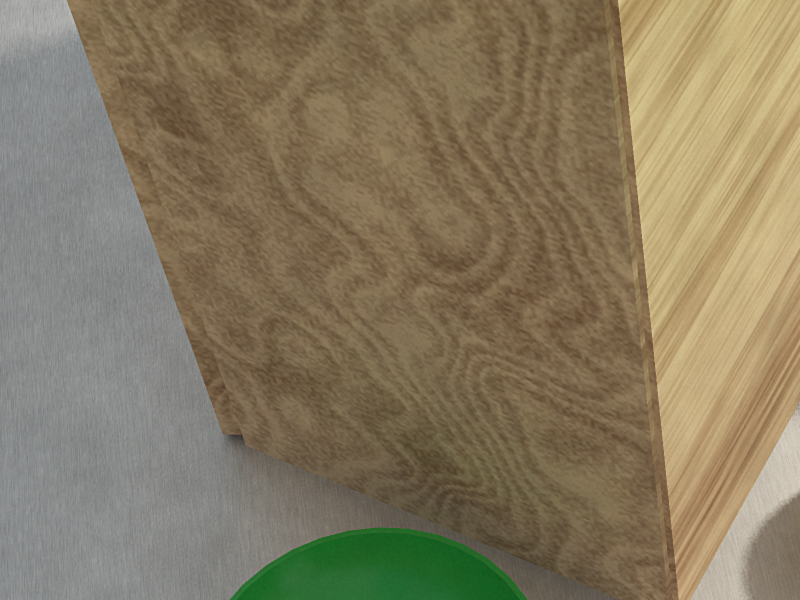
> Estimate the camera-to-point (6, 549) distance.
120.9 cm
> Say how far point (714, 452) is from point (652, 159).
24.3 cm
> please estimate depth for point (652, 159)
88.3 cm
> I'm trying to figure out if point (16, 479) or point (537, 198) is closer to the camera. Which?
point (537, 198)
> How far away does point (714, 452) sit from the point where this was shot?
108.6 cm
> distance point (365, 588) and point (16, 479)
21.3 cm
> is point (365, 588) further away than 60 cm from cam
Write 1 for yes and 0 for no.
1
